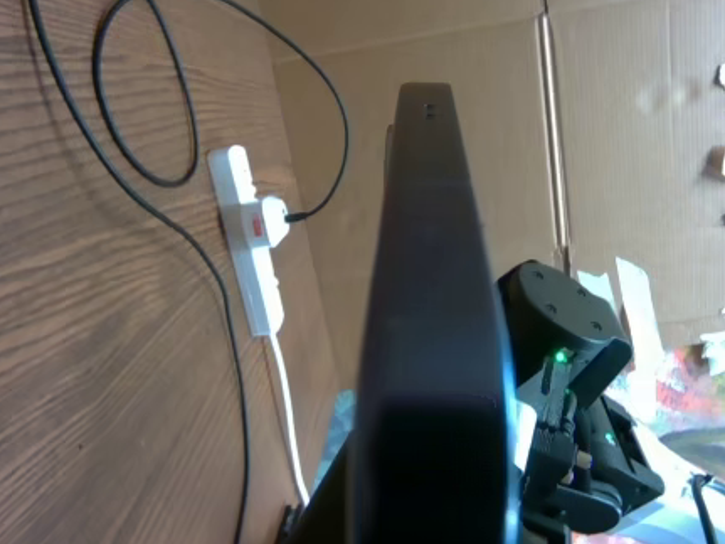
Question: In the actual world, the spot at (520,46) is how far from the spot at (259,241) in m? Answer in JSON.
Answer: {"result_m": 0.564}

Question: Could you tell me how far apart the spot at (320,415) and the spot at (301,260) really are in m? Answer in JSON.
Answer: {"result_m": 0.244}

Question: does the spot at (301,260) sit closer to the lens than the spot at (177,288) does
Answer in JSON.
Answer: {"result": false}

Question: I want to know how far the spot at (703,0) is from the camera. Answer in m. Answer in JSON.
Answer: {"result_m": 0.804}

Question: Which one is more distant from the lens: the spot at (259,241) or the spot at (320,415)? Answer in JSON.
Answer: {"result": "spot at (320,415)"}

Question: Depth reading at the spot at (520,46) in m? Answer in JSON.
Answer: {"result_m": 0.852}

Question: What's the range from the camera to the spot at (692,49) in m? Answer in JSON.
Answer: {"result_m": 0.824}

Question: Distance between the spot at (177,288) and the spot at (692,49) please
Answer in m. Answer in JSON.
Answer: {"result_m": 0.848}

